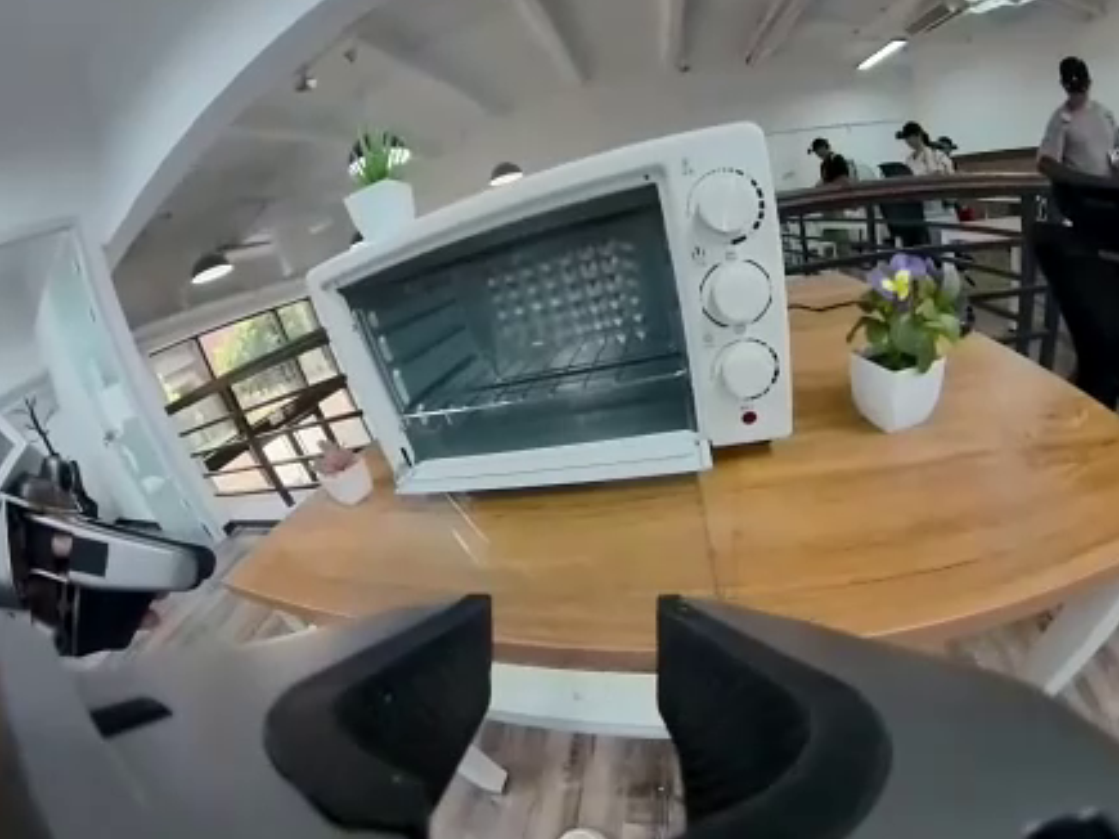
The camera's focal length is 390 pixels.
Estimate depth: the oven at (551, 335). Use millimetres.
About 576 millimetres
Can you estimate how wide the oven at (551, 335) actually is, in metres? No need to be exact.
About 0.26 metres
